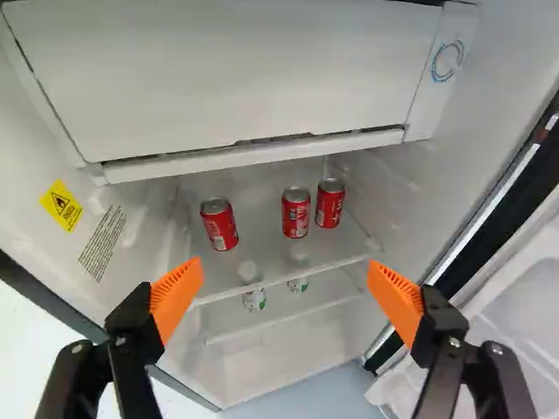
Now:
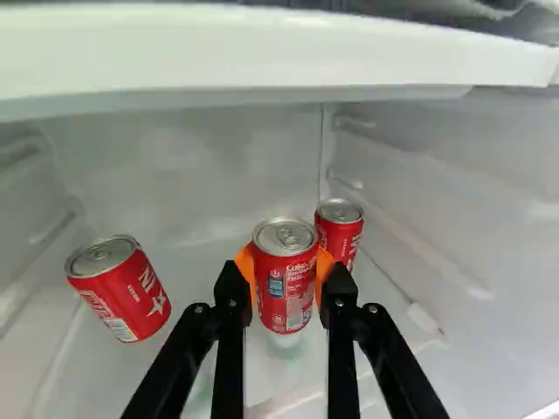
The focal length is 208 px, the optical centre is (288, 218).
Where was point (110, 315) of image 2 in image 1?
[218, 234]
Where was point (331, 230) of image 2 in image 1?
[326, 196]
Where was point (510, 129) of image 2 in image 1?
[405, 150]
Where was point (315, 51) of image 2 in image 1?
[315, 149]
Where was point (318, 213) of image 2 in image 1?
[319, 186]
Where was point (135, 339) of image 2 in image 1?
[224, 248]
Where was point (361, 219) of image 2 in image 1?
[343, 190]
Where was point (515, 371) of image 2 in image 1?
[408, 262]
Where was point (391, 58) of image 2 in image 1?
[335, 147]
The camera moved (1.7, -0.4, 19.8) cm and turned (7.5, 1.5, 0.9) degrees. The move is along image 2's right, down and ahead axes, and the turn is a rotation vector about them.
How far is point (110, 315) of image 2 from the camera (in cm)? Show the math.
Match in image 1: (218, 234)
Lens distortion: small
Without the rotation = (218, 234) rotated by (-7.5, -1.5, -0.9) degrees = (211, 263)
Disparity in x = 211 - 110 = 101 px
Pixels from centre = 211 - 288 = -77 px
Depth = (focal length * move right - pixels from centre * move ahead) / disparity = (208 * 1.7 - (-77) * 19.8) / 101 = (353.6 - (-1524.6)) / 101 = 1878.2 / 101 = 18.6 cm
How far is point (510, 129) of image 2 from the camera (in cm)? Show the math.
Match in image 1: (405, 150)
Lens distortion: too large to triangulate
Depth ≈ 13.9 cm
